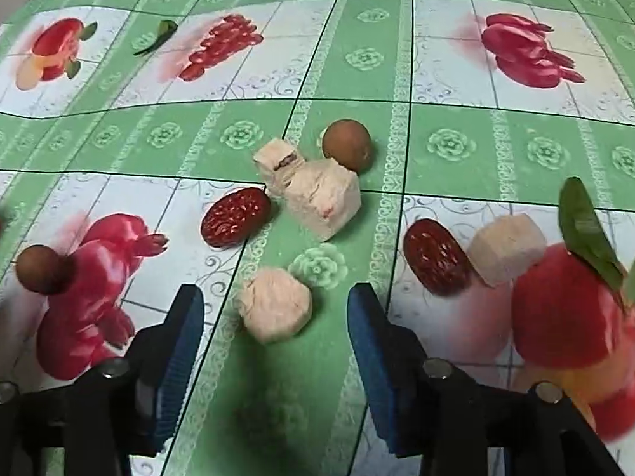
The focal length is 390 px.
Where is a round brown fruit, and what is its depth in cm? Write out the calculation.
Location: (346, 138)
Opposite edges: (326, 130), (372, 157)
Apparent size = √((372 - 326)² + (157 - 130)²) = 53 px
Actual size ≈ 2.2 cm
Depth = focal length × actual size / apparent size = 390 × 2.2 / 53 = 16.2 cm
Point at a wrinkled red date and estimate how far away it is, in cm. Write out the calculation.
Location: (240, 212)
Opposite edges: (202, 237), (268, 197)
Apparent size = √((268 - 202)² + (237 - 197)²) = 77 px
Actual size ≈ 3.0 cm
Depth = focal length × actual size / apparent size = 390 × 3.0 / 77 = 15.2 cm
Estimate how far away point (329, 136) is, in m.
0.154
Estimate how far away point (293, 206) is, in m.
0.143
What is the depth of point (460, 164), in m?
0.153
